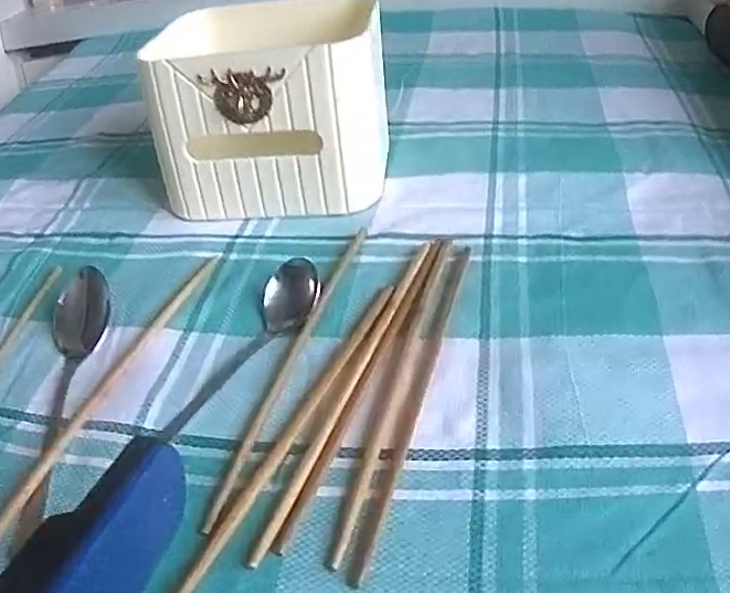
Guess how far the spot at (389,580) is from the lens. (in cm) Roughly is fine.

26 cm

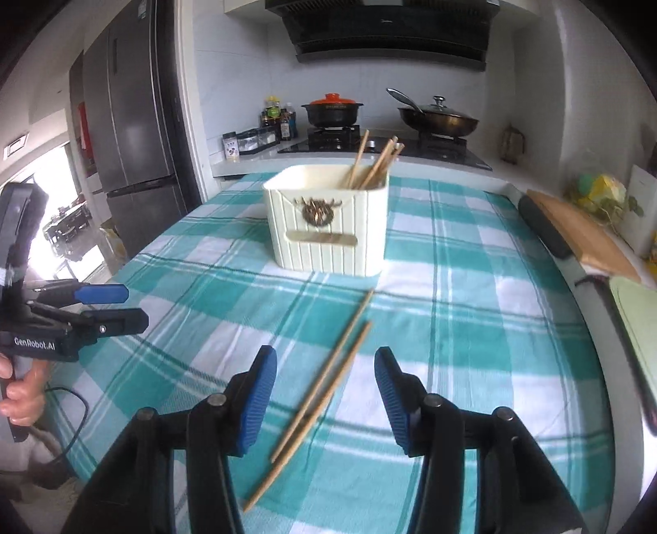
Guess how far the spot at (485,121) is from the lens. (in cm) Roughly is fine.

84 cm

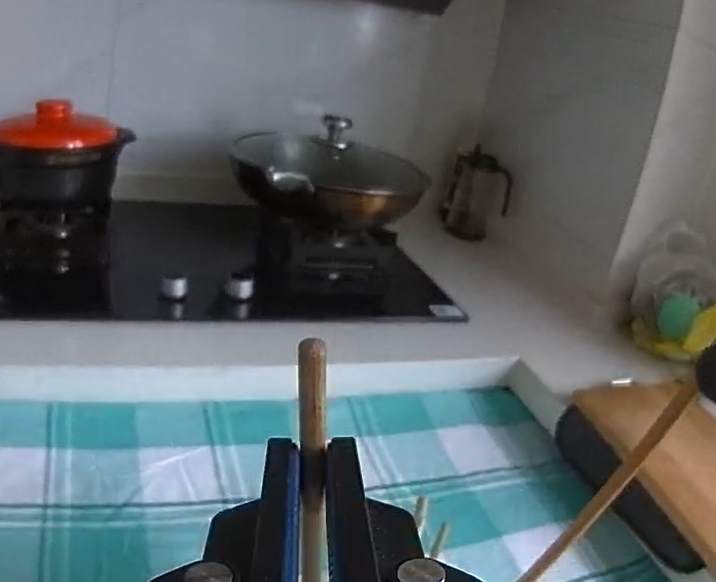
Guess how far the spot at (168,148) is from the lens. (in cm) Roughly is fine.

109 cm

